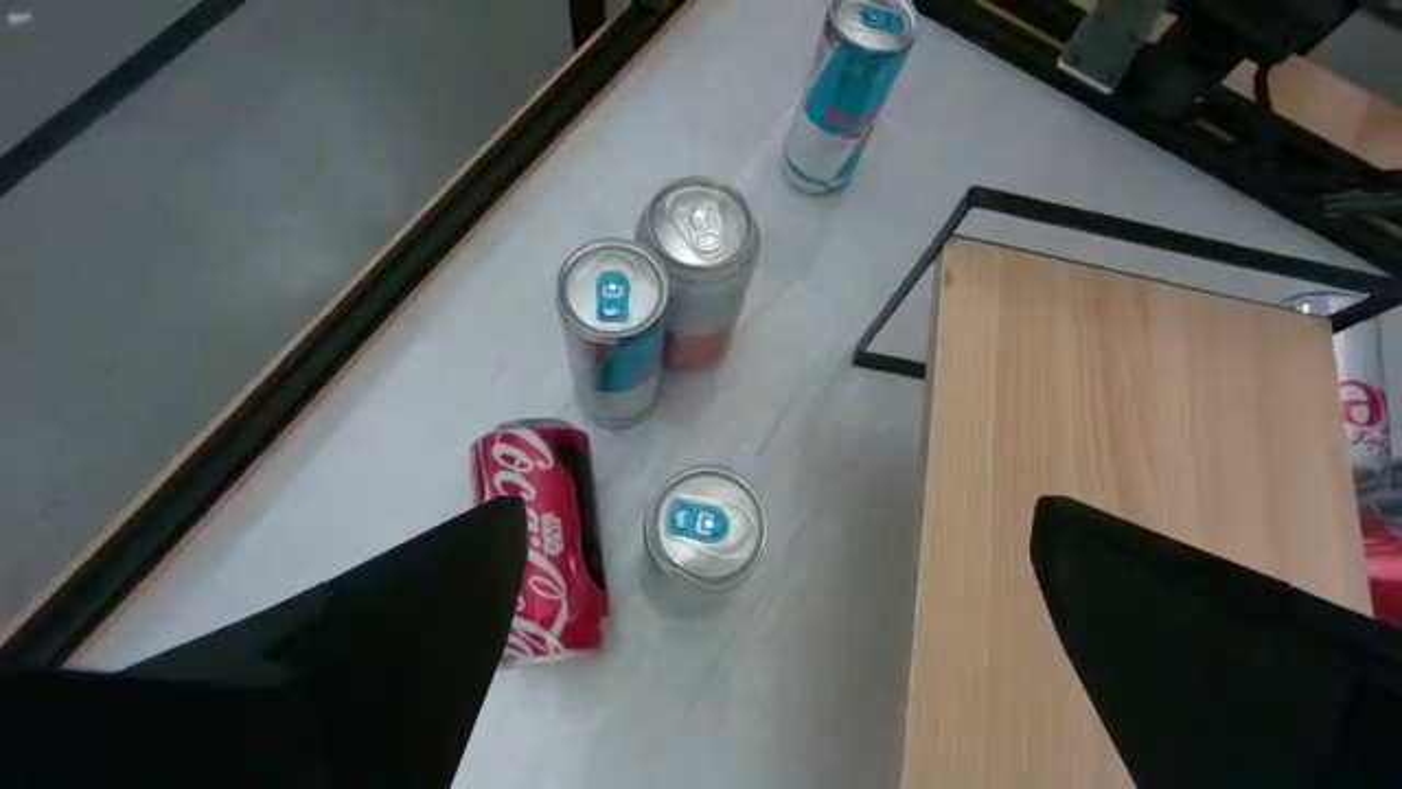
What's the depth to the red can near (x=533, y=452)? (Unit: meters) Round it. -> It's about 0.36 m away.
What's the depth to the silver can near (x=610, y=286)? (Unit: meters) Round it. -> It's about 0.33 m away.
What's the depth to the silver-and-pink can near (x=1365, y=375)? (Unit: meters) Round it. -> It's about 0.44 m away.
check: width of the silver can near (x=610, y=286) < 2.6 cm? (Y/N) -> N.
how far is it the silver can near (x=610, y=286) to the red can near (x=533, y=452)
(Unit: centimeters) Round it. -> About 10 cm, straight-line.
